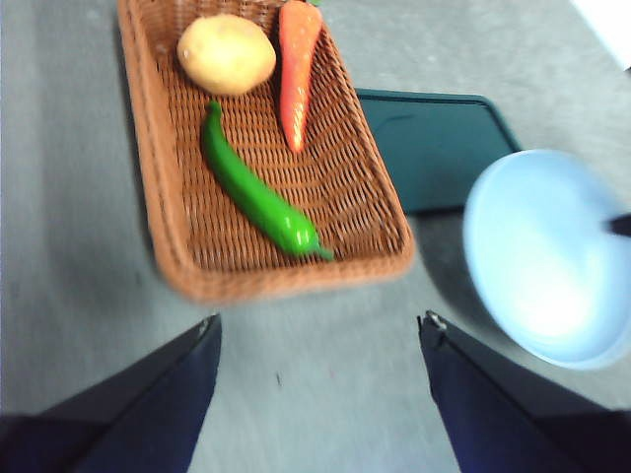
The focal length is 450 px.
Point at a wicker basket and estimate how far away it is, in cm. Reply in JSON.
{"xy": [149, 147], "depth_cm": 31.2}
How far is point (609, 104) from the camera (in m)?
0.771
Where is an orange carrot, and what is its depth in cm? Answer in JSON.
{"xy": [299, 69], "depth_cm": 40.9}
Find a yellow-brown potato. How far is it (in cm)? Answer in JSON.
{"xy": [227, 54], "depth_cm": 36.9}
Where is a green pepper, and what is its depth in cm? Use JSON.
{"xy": [257, 187], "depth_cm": 35.3}
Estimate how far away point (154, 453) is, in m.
0.089
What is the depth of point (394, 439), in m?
0.339
